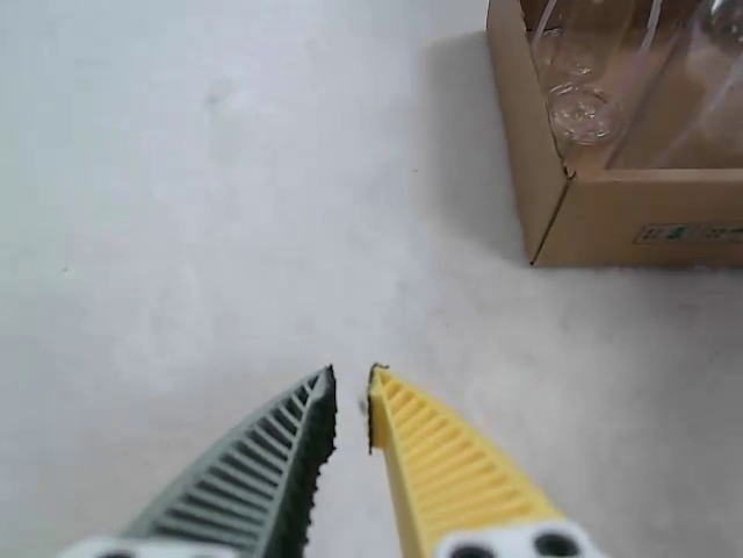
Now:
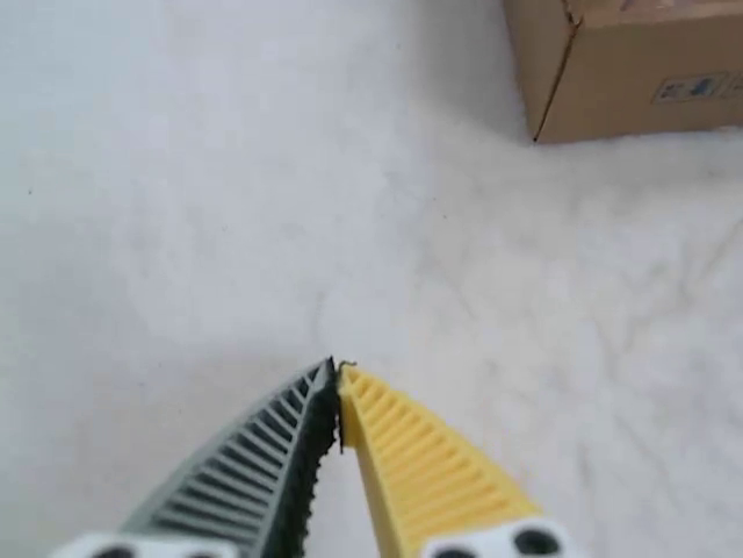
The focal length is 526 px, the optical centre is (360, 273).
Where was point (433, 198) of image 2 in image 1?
[439, 306]
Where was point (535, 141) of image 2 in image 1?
[532, 264]
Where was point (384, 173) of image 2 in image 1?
[397, 280]
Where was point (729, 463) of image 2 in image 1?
out of view
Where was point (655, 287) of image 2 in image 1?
[638, 406]
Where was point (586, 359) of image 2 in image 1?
[575, 470]
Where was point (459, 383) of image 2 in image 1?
hidden
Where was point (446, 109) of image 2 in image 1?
[454, 229]
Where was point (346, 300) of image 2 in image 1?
[354, 394]
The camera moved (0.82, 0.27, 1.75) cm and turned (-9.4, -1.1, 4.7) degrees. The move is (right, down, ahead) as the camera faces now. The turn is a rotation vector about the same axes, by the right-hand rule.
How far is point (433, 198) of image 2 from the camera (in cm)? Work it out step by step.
Same point in image 1: (439, 306)
Lens distortion: small
With the camera's turn undone = (439, 306) rotated by (9.4, 1.1, -4.7) degrees = (449, 212)
Shift in x = 449 - 433 = 16 px
Pixels from centre = 449 - 360 = 89 px
Depth = (focal length * move right - pixels from centre * move ahead) / shift = (526 * 0.82 - 89 * 1.75) / 16 = (431.32 - 155.75) / 16 = 275.57 / 16 = 17.2 cm
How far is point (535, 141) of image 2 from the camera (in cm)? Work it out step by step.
Same point in image 1: (532, 264)
Lens distortion: small
With the camera's turn undone = (532, 264) rotated by (9.4, 1.1, -4.7) degrees = (542, 161)
Shift in y = 161 - 141 = 20 px
Pixels from centre = 161 - 273 = -112 px
Depth = (focal length * move down - pixels from centre * move ahead) / shift = (526 * 0.27 - (-112) * 1.75) / 20 = (142.02 - (-196)) / 20 = 338.02 / 20 = 16.9 cm
